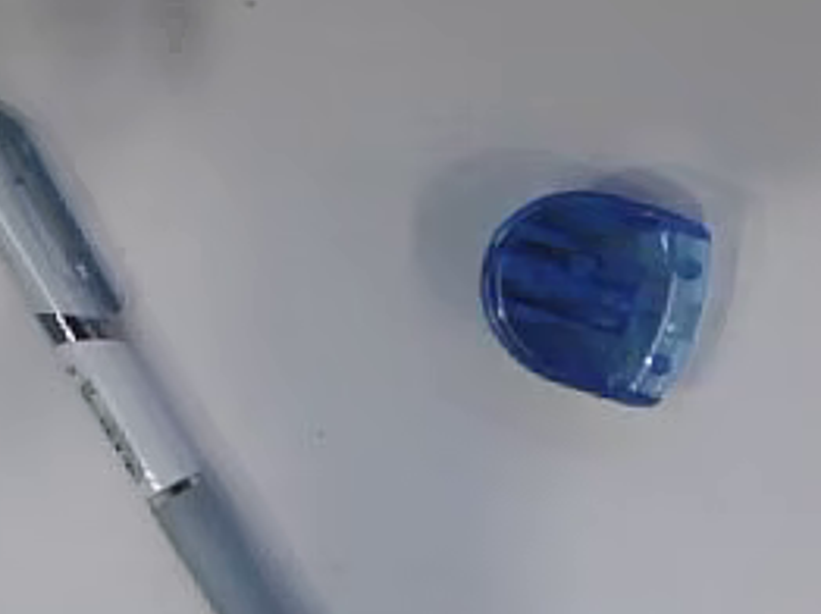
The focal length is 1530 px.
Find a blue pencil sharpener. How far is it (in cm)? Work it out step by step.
Location: (590, 274)
Endpoints: (487, 254), (701, 326)
Apparent span = √((701 - 487)² + (326 - 254)²) = 226 px
True span ≈ 4.2 cm
Distance from the camera = focal length × true span / apparent span = 1530 × 4.2 / 226 = 28.4 cm
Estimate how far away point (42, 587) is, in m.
0.31
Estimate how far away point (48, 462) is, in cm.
30.3
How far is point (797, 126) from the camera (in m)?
0.29
